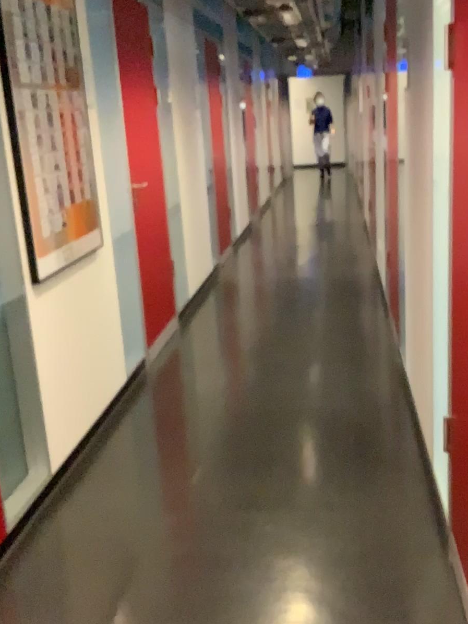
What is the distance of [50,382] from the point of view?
3354 millimetres

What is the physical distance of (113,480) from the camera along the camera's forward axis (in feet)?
11.3

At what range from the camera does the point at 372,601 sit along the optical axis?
2.46m

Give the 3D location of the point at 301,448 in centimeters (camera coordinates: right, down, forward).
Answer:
(30, 60, 366)

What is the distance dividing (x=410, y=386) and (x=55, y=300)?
70.6 inches

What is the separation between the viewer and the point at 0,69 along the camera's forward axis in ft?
10.1

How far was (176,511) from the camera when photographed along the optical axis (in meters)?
3.16

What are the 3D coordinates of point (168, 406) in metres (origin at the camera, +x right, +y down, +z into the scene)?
(-0.34, 0.49, 4.33)

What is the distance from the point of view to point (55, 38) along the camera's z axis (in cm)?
353

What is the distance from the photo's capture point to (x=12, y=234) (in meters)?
3.09

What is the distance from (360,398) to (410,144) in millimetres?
1307

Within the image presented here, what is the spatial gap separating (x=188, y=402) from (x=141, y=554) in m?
1.57

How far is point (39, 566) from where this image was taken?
2816 mm

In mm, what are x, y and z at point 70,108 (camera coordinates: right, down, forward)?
(-699, -869, 3690)

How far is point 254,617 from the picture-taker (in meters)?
2.43
